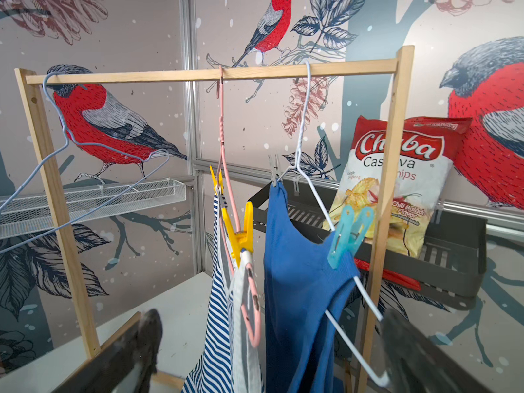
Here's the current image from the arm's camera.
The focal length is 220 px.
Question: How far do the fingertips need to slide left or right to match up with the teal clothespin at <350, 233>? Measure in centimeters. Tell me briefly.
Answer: Estimate: 6.2 centimeters to the right.

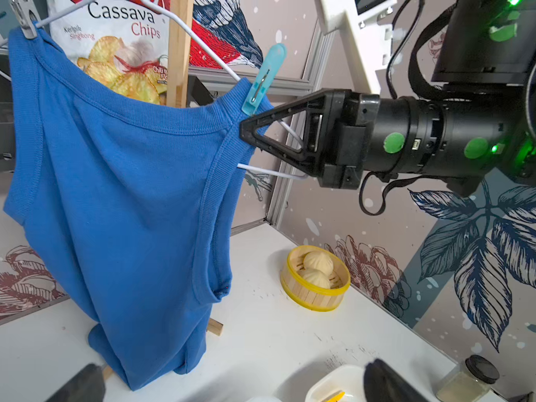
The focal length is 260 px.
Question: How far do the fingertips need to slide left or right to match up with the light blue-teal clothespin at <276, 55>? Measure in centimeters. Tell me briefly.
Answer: Estimate: 4.0 centimeters to the right.

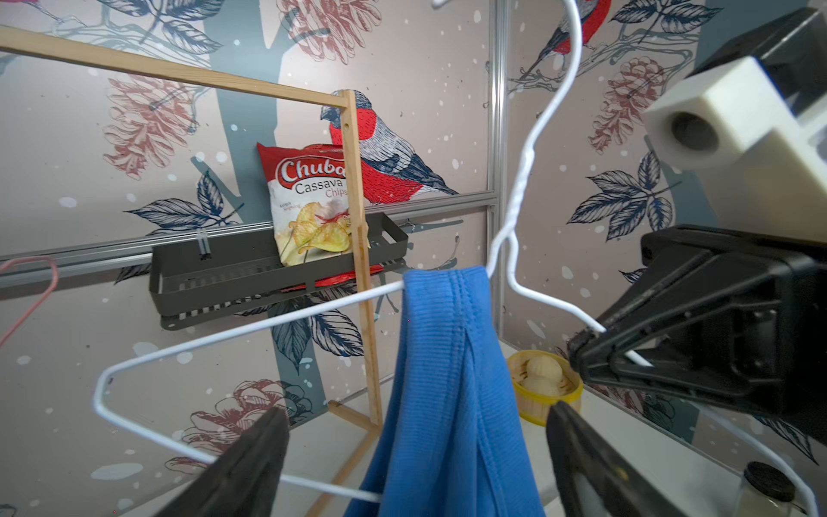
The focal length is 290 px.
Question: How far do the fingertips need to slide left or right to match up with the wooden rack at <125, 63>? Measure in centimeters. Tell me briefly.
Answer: Estimate: 21.9 centimeters to the left.

